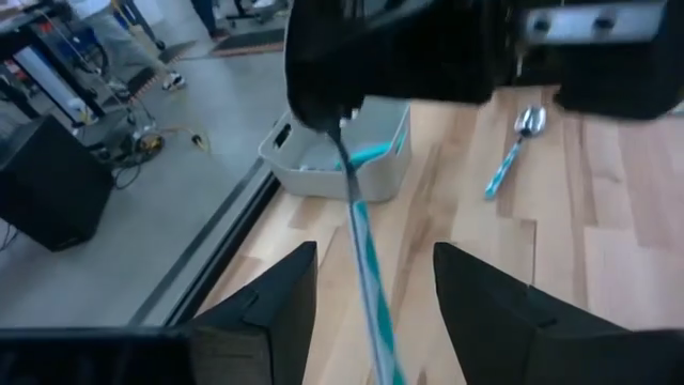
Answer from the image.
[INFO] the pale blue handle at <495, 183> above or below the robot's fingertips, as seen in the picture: above
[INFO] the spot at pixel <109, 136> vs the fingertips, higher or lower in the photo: higher
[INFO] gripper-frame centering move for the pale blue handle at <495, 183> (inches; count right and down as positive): (+7, +3)
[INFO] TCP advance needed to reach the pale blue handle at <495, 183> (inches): 12
